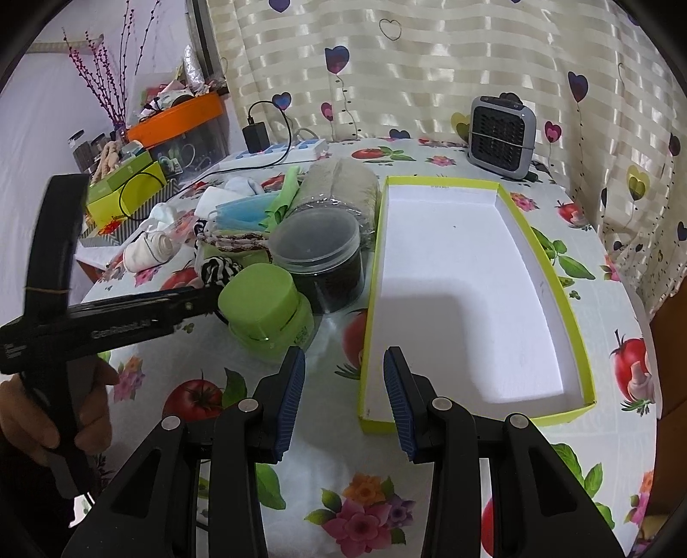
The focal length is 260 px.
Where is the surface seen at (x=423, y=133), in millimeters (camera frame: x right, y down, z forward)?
(181, -343, 493)

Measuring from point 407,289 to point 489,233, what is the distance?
0.130 meters

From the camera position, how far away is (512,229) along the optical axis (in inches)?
9.66

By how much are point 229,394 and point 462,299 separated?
200 mm

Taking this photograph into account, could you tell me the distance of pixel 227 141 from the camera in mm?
660

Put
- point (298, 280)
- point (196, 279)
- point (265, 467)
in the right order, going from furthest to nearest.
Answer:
1. point (196, 279)
2. point (298, 280)
3. point (265, 467)

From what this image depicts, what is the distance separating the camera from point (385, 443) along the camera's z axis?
0.460 ft

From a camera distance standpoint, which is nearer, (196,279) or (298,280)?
(298,280)

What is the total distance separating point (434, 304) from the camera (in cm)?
20.4

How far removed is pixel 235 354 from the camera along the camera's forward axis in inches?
7.87

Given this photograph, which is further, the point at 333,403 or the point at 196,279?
the point at 196,279

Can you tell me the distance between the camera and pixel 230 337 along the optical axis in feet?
0.698

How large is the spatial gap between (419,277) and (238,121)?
0.672 m

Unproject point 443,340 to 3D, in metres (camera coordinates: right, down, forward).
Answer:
(0.074, 0.039, 0.182)

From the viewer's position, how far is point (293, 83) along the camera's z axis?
0.464 metres

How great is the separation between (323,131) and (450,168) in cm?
33.4

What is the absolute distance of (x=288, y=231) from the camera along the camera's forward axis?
20.1cm

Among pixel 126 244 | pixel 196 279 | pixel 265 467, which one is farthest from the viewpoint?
pixel 126 244

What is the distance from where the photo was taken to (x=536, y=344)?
0.161 metres

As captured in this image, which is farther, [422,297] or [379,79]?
[379,79]

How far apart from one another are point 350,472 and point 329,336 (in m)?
0.103

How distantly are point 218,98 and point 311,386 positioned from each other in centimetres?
75.1

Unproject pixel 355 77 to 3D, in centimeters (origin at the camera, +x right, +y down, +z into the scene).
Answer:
(2.9, -43.7, 41.9)
